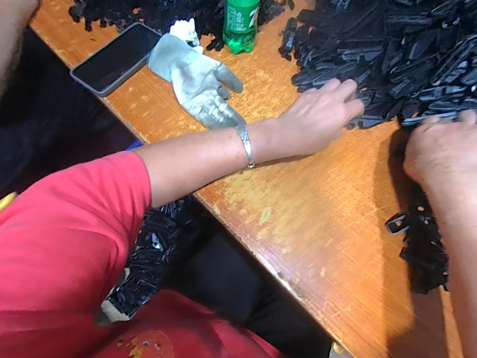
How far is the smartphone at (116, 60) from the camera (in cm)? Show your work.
Edges: (84, 87), (157, 32)
Actual span across the line of sight ≈ 16.3 cm
Span in pixels = √((157 − 84)² + (87 − 32)²) = 91 px
Focal length ≈ 220 px
Depth = focal length × actual span / span in pixels = 220 × 16.3 / 91 = 39.4 cm
